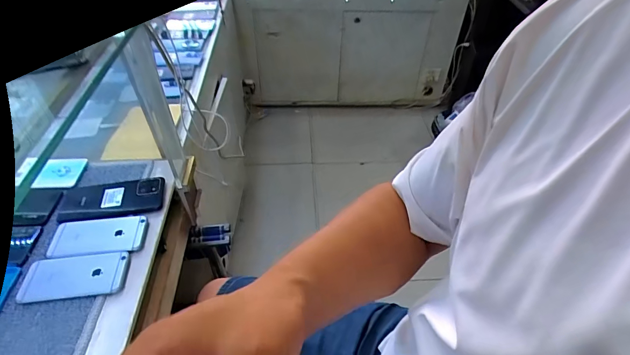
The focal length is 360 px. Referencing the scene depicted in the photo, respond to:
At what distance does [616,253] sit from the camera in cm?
15.9

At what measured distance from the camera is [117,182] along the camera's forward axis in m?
0.632

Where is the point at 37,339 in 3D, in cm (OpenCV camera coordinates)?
(-34.5, 20.2, 45.3)

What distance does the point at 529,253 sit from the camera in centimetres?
19.8

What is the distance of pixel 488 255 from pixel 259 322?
5.75 inches

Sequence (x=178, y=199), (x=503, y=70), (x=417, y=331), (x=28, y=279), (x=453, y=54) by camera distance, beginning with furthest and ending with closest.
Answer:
1. (x=453, y=54)
2. (x=178, y=199)
3. (x=28, y=279)
4. (x=417, y=331)
5. (x=503, y=70)

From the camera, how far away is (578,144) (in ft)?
0.638

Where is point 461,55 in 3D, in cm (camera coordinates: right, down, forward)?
(69.2, -57.8, 171.9)

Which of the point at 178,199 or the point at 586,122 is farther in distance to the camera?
the point at 178,199

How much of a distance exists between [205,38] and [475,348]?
3.476 ft

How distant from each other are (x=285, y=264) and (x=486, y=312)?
134 millimetres

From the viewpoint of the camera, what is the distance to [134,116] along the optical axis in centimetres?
69.8

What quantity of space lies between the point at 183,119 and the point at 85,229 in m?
0.284

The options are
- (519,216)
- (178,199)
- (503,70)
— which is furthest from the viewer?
(178,199)

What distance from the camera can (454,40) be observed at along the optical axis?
1.703 m

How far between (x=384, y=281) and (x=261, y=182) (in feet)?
4.191

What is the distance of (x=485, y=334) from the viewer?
219mm

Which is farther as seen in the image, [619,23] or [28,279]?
[28,279]

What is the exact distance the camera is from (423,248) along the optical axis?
15.08 inches

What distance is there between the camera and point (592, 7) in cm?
21.5

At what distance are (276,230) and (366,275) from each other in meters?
1.458

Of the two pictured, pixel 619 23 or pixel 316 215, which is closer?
pixel 619 23

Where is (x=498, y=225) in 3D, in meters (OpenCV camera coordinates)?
(0.113, 0.029, 0.225)
